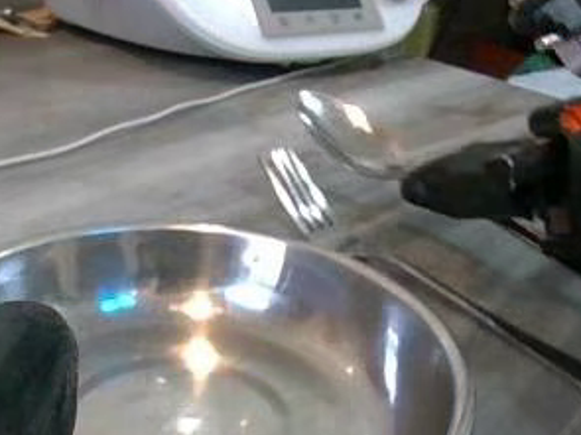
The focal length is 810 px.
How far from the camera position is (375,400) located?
246 millimetres

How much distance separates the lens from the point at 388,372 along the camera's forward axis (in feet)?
0.82

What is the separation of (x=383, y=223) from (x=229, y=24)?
256mm

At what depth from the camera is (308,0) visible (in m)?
0.64

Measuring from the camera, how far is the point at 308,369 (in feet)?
0.86

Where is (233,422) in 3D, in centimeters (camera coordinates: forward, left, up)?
(24.0, 1.7, -6.3)

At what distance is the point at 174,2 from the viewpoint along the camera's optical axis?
22.33 inches

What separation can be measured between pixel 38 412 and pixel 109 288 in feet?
0.63

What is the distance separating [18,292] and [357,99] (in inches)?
15.02

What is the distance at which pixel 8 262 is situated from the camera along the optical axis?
261 millimetres

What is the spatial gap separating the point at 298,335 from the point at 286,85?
36.5cm

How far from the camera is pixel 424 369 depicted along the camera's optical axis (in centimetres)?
24.0

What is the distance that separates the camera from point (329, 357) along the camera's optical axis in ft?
0.87

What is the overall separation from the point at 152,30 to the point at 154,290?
1.198 feet

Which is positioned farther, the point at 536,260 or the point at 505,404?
the point at 536,260

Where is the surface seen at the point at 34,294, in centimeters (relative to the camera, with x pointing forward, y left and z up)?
(26.1, 8.4, -2.6)

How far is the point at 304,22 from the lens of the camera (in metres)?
0.63

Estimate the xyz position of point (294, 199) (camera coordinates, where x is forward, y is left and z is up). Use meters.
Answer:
(0.400, -0.002, 0.008)

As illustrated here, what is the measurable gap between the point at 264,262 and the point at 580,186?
125mm
